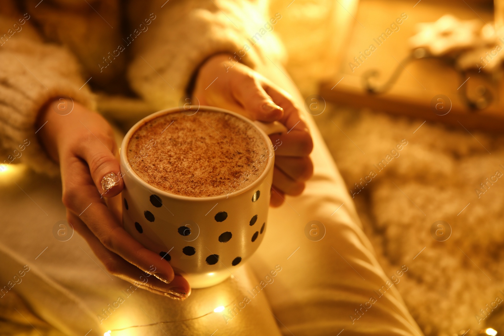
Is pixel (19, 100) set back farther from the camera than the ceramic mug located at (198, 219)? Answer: yes
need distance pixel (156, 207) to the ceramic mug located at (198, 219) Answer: 2.9 cm
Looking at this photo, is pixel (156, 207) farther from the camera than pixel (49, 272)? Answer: no
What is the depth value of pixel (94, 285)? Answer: 38.9 cm
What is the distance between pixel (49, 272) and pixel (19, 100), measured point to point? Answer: 14.8 cm
